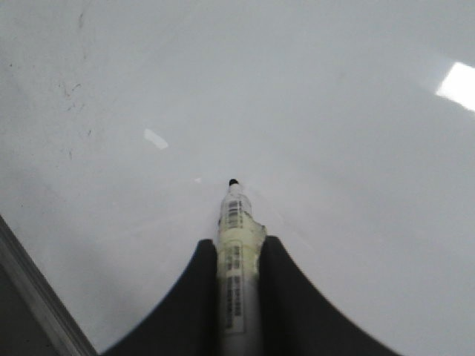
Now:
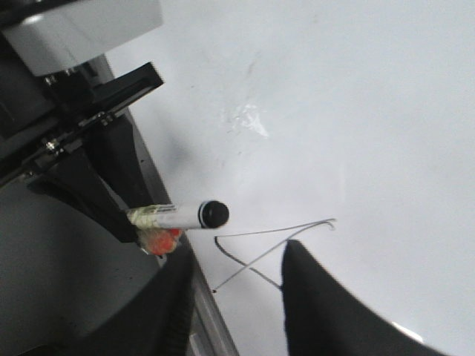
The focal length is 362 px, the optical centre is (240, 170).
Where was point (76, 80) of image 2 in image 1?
out of view
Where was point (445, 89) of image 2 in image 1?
out of view
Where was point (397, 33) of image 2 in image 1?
out of view
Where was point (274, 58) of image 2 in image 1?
out of view
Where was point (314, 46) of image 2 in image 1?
out of view
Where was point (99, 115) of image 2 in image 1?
out of view
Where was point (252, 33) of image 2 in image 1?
out of view
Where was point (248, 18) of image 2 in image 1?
out of view
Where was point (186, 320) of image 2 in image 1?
on the gripper
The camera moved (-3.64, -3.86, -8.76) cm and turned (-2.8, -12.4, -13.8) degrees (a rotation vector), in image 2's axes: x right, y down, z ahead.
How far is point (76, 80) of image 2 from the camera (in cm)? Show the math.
Match in image 1: out of view, so can't triangulate
Depth by eye: about 19.9 cm
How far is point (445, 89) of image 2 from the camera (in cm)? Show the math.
Match in image 1: out of view, so can't triangulate
Depth by eye: about 26.2 cm
